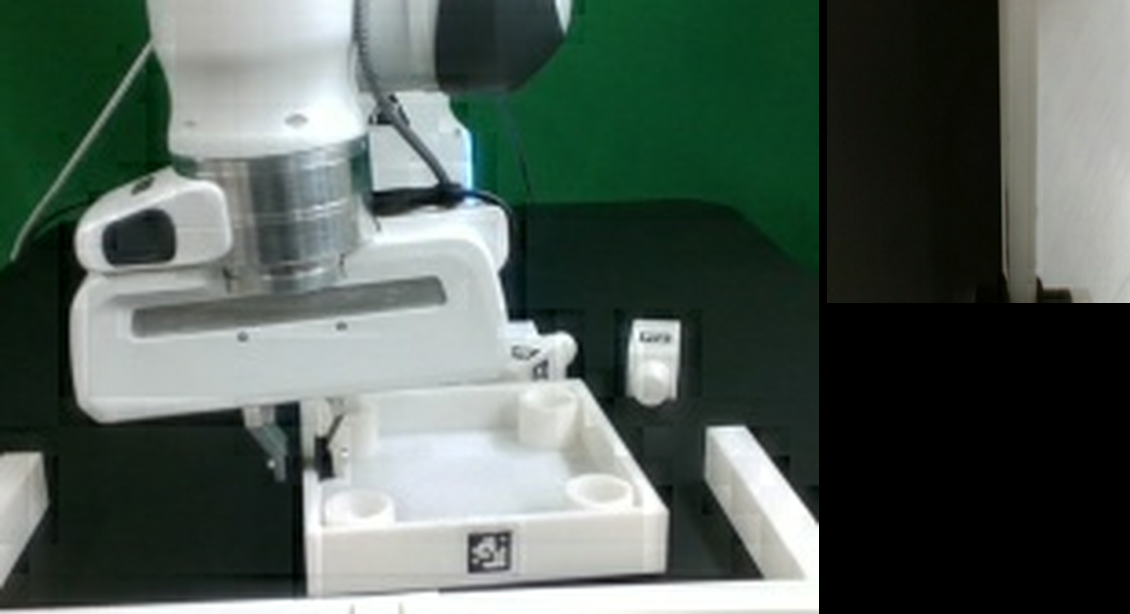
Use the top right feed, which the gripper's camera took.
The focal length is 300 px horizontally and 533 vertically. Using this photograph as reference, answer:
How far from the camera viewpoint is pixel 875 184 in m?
0.112

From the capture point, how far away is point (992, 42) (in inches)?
4.00

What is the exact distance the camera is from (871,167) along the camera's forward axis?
0.111 meters

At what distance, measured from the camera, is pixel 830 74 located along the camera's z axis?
0.105 meters

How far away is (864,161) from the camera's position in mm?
110
